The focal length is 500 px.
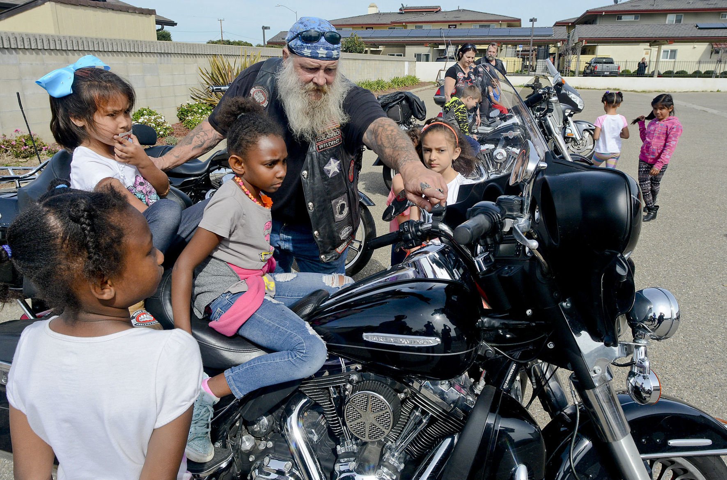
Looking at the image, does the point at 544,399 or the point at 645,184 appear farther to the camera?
the point at 645,184

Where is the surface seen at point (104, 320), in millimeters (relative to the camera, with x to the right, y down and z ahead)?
(-670, 208, 1281)

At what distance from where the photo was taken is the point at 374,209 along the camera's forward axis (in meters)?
6.64

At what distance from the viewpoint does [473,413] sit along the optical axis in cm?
164

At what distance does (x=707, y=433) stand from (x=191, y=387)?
5.54 feet

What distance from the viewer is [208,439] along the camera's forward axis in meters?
1.83

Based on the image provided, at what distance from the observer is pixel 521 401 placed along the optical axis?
198 cm

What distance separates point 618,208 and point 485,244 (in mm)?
419

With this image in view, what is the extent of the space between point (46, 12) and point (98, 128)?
21955 mm

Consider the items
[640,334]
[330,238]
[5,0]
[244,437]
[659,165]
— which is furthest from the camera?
[5,0]

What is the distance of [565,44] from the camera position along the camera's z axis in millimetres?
42594

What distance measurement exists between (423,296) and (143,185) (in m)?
1.59

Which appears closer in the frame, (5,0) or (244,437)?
(244,437)

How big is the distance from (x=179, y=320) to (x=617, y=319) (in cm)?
148

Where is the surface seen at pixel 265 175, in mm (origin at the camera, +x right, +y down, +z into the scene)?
(-400, -265, 2027)

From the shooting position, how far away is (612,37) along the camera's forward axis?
4475cm

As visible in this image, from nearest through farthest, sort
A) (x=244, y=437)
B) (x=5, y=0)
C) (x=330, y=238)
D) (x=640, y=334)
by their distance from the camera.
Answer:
(x=640, y=334) → (x=244, y=437) → (x=330, y=238) → (x=5, y=0)

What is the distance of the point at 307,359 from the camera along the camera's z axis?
1.73m

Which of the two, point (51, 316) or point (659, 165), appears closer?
point (51, 316)

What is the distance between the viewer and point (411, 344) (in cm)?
159

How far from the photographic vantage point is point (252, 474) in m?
1.89

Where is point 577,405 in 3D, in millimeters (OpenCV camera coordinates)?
(757, 586, 1749)

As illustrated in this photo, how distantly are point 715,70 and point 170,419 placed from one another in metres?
43.1
